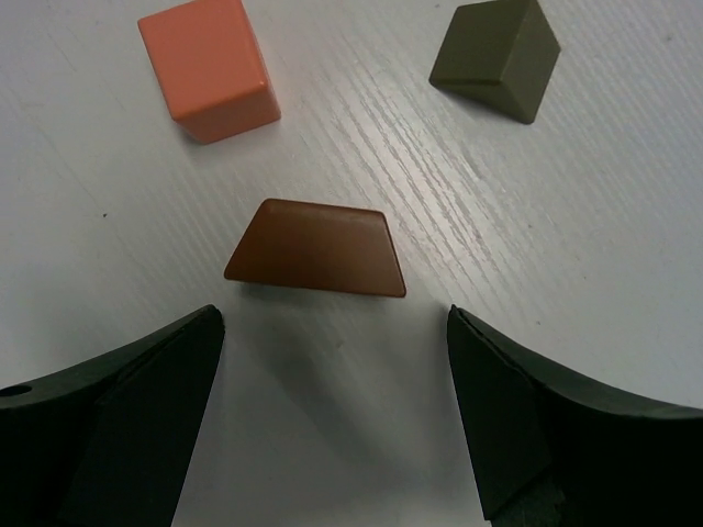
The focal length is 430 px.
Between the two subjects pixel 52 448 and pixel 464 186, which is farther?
pixel 464 186

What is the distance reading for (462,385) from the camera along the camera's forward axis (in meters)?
0.129

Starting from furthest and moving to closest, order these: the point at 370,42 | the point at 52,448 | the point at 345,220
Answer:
the point at 370,42, the point at 345,220, the point at 52,448

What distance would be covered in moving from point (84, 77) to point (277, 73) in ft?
0.220

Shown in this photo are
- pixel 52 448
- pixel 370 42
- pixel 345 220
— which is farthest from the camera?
pixel 370 42

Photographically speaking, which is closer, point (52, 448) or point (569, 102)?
point (52, 448)

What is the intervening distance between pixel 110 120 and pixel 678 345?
0.720ft

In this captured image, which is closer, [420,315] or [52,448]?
[52,448]

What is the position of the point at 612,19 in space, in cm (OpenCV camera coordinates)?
(9.2, -8.9, 15.0)

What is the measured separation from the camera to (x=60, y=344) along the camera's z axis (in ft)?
0.499

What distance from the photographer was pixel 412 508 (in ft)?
0.516

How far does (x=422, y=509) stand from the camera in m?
0.157

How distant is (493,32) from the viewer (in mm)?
136

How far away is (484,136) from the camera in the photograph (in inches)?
5.96

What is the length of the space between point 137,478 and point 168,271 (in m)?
0.077

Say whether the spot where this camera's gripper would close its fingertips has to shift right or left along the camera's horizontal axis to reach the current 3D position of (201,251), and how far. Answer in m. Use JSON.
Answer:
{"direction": "left", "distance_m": 0.047}

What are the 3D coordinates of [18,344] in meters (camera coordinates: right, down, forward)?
(-0.119, 0.026, 0.152)

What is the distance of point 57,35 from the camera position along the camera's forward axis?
14.7 cm

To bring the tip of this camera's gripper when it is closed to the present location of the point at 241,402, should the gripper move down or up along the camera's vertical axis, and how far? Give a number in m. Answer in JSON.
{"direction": "down", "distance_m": 0.031}

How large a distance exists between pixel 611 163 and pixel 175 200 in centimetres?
15.6

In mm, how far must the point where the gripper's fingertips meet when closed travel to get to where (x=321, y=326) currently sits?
7

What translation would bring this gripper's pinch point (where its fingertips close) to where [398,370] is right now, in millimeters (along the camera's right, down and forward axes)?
(23, 20, 5)

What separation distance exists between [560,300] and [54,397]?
5.94 inches

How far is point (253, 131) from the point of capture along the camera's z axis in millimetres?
150

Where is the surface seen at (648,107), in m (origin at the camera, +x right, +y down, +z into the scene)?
(0.106, -0.058, 0.152)

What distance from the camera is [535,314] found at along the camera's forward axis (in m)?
0.155
